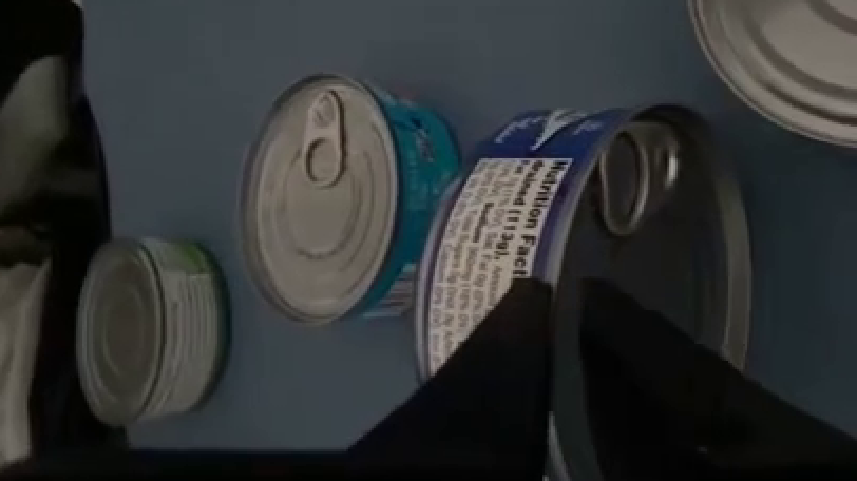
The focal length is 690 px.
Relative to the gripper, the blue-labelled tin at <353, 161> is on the left.
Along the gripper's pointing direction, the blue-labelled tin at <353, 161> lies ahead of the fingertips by 4.6 inches.
